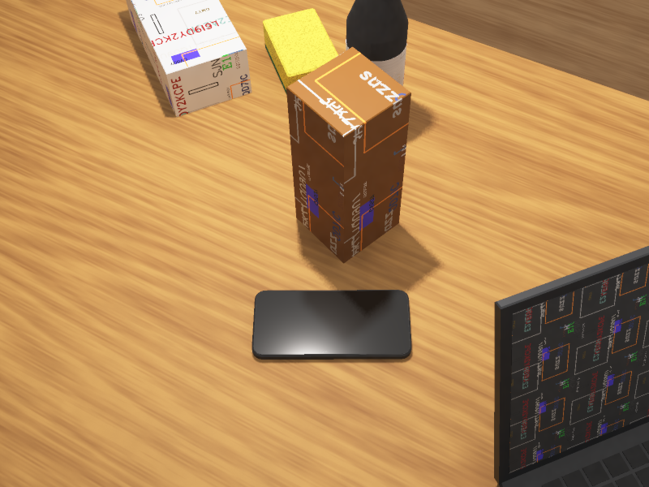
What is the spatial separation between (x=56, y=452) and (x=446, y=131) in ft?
1.673

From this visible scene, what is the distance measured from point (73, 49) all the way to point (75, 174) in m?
0.193

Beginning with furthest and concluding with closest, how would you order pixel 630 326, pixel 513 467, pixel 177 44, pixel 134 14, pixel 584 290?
pixel 134 14, pixel 177 44, pixel 513 467, pixel 630 326, pixel 584 290

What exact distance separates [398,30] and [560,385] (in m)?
0.365

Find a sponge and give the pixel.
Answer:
(297,45)

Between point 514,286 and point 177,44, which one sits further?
point 177,44

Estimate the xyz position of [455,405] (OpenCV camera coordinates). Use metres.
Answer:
(0.114, 0.141, 0.730)

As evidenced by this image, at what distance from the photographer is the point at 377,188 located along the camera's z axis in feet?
2.493

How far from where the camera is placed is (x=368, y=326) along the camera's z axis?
2.514 ft

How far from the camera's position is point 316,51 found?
3.036ft

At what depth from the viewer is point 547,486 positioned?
675 millimetres

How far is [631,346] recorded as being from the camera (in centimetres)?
63.2

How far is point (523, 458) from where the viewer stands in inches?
26.32

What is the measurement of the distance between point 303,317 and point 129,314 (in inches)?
6.48

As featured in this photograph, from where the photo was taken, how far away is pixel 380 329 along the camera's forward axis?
76.5cm

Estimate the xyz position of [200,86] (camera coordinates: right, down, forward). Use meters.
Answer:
(-0.134, -0.170, 0.907)

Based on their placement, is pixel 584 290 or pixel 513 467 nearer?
pixel 584 290

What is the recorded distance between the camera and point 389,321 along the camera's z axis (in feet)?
2.523
